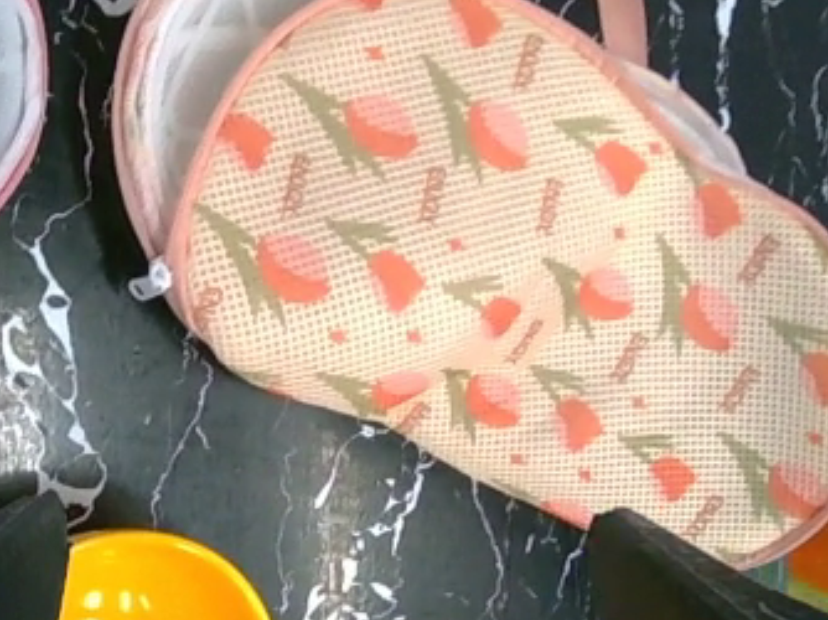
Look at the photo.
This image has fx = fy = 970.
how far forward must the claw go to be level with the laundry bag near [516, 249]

About 0.197 m.

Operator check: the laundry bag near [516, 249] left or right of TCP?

Right.

